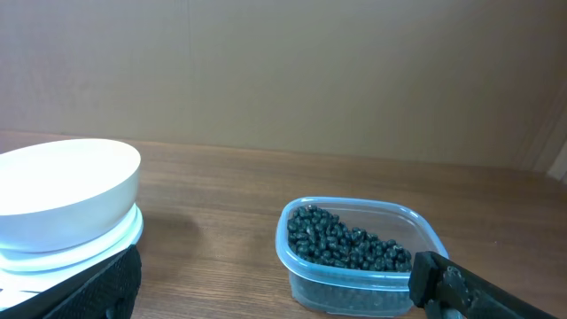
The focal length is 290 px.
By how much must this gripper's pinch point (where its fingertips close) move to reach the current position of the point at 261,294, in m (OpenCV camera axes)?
(-0.019, 0.108, 0.207)

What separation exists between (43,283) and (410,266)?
14.33 inches

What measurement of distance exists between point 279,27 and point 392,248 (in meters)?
0.425

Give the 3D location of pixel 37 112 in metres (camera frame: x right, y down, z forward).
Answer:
(-0.543, -0.105, 0.637)

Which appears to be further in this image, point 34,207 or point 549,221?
point 549,221

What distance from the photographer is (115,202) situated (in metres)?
0.295

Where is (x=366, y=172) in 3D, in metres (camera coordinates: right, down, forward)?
(0.171, 0.026, 0.573)

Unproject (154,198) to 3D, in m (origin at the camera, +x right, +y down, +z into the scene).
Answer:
(-0.197, 0.061, 0.449)

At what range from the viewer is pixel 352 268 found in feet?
0.873

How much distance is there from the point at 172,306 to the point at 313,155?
1.369 ft

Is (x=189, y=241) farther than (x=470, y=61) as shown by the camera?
No

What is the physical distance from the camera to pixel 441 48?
0.532 metres

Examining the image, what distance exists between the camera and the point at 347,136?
62.0 cm

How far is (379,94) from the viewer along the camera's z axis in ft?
1.889

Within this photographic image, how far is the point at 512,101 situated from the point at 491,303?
669 millimetres

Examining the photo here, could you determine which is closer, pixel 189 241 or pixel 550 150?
pixel 189 241

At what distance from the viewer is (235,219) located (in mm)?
413

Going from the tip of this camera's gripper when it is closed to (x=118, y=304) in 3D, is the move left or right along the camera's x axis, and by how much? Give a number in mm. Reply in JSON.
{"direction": "left", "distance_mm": 47}

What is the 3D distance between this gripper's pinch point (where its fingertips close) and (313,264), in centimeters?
16.3

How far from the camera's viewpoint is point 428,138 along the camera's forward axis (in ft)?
2.004

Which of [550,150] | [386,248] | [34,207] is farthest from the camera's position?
[550,150]

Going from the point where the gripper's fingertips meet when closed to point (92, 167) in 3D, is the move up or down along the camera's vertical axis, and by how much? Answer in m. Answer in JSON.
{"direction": "up", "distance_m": 0.024}

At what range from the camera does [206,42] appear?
21.71 inches

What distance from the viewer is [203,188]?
48.2 cm

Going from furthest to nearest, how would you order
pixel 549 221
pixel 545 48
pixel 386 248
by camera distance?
pixel 545 48
pixel 549 221
pixel 386 248

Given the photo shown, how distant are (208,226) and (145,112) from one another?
1.171 ft

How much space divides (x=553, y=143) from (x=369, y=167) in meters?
0.391
